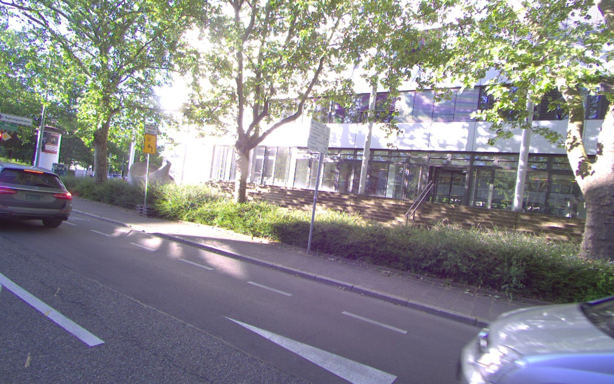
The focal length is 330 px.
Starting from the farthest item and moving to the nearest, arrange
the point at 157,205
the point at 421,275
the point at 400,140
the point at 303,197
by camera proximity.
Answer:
the point at 400,140
the point at 303,197
the point at 157,205
the point at 421,275

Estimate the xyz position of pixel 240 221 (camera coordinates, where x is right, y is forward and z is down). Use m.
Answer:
(-2.21, 10.94, 0.93)

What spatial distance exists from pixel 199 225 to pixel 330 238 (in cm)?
524

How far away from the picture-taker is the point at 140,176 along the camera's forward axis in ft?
54.0

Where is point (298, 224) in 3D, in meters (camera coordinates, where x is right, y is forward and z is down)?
(-0.25, 10.20, 0.98)

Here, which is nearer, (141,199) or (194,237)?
(194,237)

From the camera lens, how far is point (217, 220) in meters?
11.4

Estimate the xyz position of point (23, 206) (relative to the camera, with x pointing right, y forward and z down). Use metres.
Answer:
(-6.27, 7.33, 0.30)

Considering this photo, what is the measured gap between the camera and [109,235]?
348 inches

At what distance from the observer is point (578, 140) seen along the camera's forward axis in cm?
758

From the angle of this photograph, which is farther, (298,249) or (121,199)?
(121,199)

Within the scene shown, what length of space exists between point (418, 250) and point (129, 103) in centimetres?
1700

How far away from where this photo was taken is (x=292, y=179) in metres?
26.9

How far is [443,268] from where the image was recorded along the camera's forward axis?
7.53 meters

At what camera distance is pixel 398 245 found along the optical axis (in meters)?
8.51

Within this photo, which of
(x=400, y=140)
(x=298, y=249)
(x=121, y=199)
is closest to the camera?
(x=298, y=249)

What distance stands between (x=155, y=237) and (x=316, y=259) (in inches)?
191

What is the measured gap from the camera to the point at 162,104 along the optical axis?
735 inches

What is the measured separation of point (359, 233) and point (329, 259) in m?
1.07

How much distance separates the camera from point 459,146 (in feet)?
63.9

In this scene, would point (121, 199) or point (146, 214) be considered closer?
point (146, 214)

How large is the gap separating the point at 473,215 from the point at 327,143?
350 inches

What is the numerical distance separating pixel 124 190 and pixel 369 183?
1468 cm
